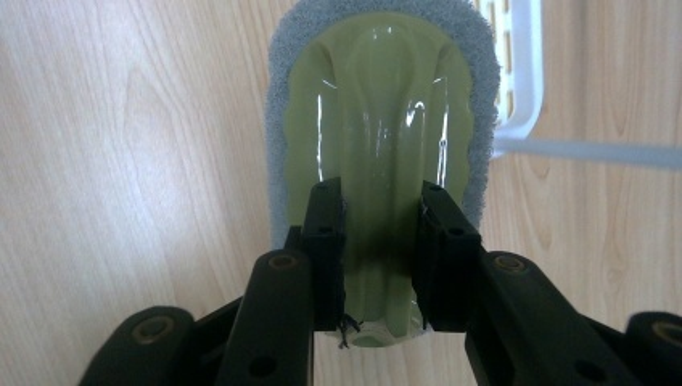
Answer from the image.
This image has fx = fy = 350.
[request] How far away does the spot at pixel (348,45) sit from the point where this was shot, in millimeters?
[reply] 91 mm
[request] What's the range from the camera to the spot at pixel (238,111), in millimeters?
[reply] 174 mm
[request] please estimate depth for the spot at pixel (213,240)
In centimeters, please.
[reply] 18.4 cm
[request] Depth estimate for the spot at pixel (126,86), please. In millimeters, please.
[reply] 160 mm
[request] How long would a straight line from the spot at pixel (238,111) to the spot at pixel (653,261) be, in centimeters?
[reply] 32.2 cm
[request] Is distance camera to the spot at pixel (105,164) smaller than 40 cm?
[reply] yep
